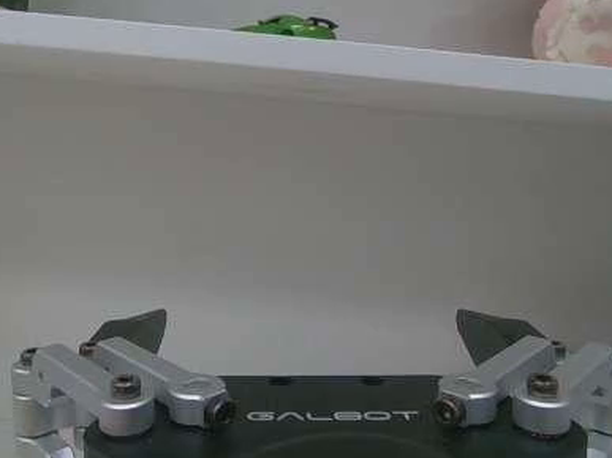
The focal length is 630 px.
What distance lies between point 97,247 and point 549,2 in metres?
0.425

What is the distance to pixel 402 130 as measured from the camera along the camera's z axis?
571 mm

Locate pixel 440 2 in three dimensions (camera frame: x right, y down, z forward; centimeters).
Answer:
(12.2, -20.7, 55.9)

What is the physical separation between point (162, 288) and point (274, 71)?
30.3cm

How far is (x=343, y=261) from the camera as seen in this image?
588mm

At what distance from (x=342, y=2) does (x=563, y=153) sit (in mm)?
247

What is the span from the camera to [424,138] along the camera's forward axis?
22.57 inches

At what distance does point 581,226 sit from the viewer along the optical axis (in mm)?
595

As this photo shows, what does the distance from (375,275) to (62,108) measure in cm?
32.7

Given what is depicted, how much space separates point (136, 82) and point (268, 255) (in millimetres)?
195

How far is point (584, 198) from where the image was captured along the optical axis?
0.590m

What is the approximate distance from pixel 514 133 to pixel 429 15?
134 mm

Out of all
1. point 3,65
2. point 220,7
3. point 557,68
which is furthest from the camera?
point 220,7

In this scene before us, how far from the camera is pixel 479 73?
13.08 inches

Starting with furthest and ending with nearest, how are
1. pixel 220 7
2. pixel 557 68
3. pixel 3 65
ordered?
pixel 220 7
pixel 3 65
pixel 557 68

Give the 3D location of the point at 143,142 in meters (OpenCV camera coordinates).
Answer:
(-0.149, -0.079, 0.562)

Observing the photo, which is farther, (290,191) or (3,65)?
(290,191)

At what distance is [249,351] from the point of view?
59.8 centimetres

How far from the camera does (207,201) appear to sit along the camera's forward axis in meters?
0.573

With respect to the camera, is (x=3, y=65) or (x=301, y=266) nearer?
(x=3, y=65)

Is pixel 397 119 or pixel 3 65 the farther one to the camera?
pixel 397 119

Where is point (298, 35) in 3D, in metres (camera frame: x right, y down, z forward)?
(-0.005, -0.120, 0.378)

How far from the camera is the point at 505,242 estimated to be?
593 mm
